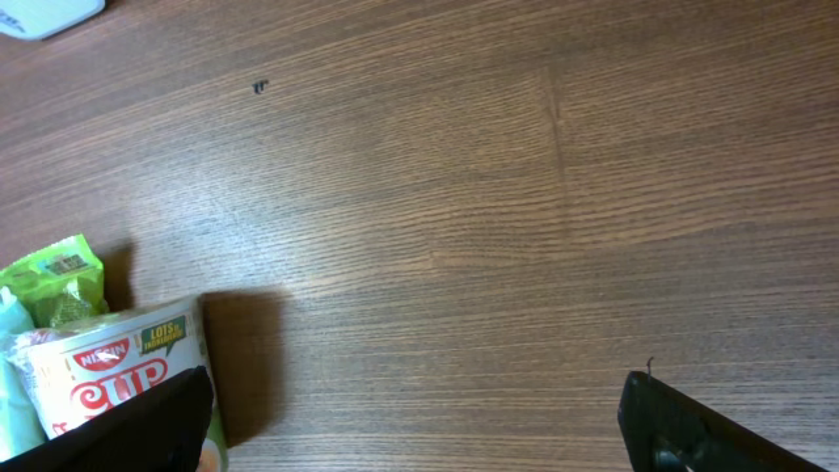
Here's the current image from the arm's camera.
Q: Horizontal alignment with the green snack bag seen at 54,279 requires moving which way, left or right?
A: left
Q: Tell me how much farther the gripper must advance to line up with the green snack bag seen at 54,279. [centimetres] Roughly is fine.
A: 17
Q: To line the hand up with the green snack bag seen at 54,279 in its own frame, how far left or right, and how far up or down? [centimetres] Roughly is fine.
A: 24 left, 7 down
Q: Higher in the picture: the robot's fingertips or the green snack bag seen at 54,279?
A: the green snack bag seen at 54,279
